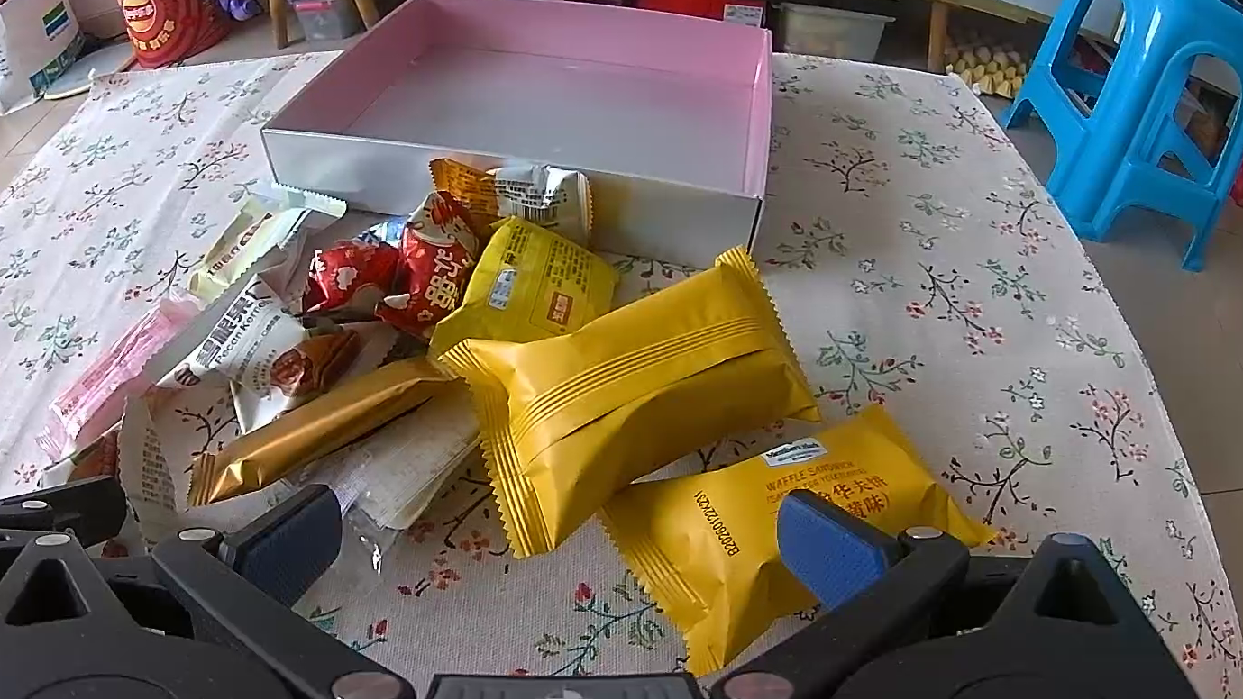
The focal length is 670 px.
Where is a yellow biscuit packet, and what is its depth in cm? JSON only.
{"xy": [581, 413], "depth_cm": 18.8}
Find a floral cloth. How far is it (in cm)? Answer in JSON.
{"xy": [932, 287], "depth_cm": 30.3}
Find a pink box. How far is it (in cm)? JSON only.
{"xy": [656, 104], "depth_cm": 40.7}
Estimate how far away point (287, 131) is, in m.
0.311
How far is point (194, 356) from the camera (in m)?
0.233
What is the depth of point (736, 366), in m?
0.201
